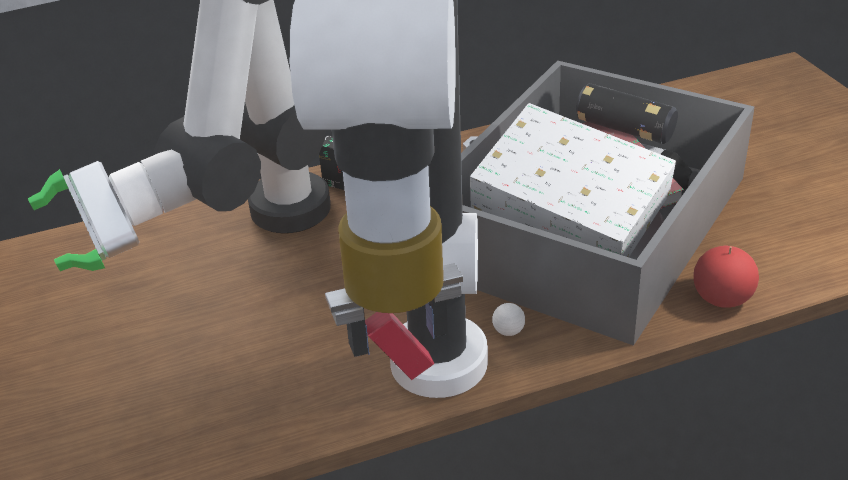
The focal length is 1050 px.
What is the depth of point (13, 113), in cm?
343.4
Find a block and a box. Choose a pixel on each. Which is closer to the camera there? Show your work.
Block: pixel (398, 344), depth ≈ 79.5 cm
Box: pixel (572, 181), depth ≈ 130.1 cm
Comparison: 79.5 < 130.1
Closer: block
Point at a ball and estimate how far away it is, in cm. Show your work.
Position in the image: (508, 319)
Edges: (492, 319), (524, 319)
Size in the image = 524 − 492 = 32 px
Actual size ≈ 3.8 cm
Distance from the camera = focal length × actual size ÷ size in the image = 1050 × 3.8 ÷ 32 = 124.7 cm
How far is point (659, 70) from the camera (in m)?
3.45
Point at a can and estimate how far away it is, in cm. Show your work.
Position in the image: (627, 113)
Edges: (578, 98), (674, 127)
Size in the image = √((674 − 578)² + (127 − 98)²) = 100 px
Actual size ≈ 14.0 cm
Distance from the camera = focal length × actual size ÷ size in the image = 1050 × 14.0 ÷ 100 = 147.0 cm
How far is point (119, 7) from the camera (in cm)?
405.1
